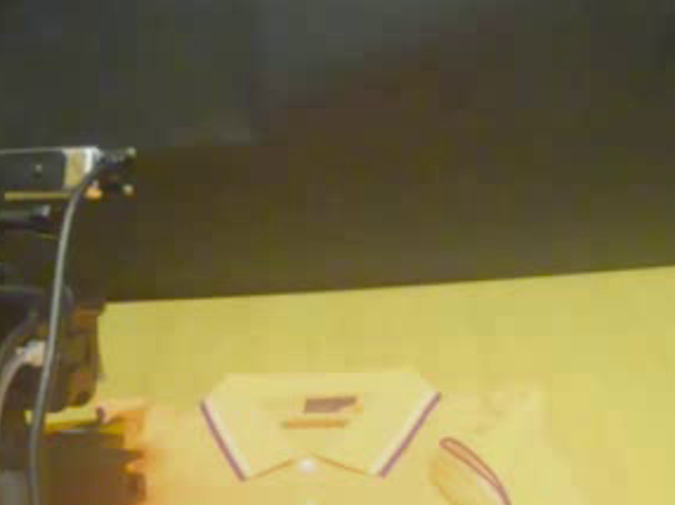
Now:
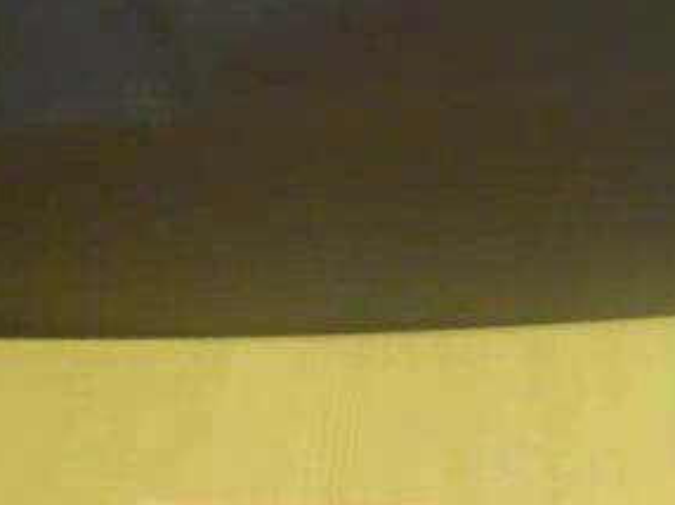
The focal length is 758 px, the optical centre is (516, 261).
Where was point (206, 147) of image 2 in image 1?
[270, 160]
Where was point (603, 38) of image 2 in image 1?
[502, 96]
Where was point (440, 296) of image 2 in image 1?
[407, 257]
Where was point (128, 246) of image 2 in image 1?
[209, 225]
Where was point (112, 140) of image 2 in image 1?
[210, 154]
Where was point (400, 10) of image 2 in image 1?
[389, 81]
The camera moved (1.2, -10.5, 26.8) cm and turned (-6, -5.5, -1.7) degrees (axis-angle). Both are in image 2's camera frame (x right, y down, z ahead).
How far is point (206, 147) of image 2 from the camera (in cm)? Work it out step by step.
Same point in image 1: (270, 160)
Lens distortion: too large to triangulate
Depth by eye: about 37.1 cm
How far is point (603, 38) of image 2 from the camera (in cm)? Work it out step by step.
Same point in image 1: (502, 96)
Lens distortion: too large to triangulate
Depth by eye: about 35.4 cm
